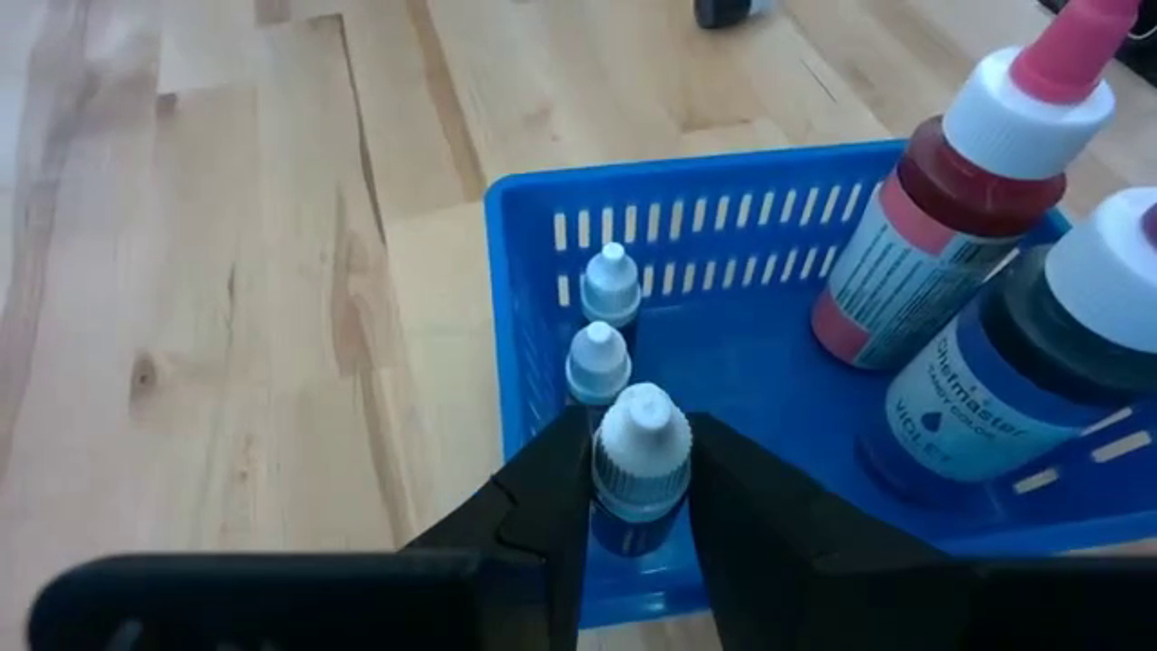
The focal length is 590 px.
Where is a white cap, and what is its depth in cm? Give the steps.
Location: (1103, 259)
Opposite edges: (1100, 205), (1100, 335)
Span in pixels = 335 - 205 = 130 px
True span: about 2.3 cm
Distance = focal length * true span / span in pixels = 590 * 2.3 / 130 = 10.4 cm
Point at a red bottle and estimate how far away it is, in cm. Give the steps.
Location: (973, 187)
Opposite edges: (925, 122), (1036, 224)
Span in pixels = sqrt((1036 - 925)^2 + (224 - 122)^2) = 151 px
True span: about 3.4 cm
Distance = focal length * true span / span in pixels = 590 * 3.4 / 151 = 13.3 cm
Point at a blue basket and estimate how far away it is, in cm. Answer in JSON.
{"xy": [733, 225], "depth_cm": 18.0}
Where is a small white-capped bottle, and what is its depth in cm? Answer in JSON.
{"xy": [640, 454], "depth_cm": 8.7}
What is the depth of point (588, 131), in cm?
25.8
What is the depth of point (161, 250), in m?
0.219
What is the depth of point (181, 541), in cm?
16.3
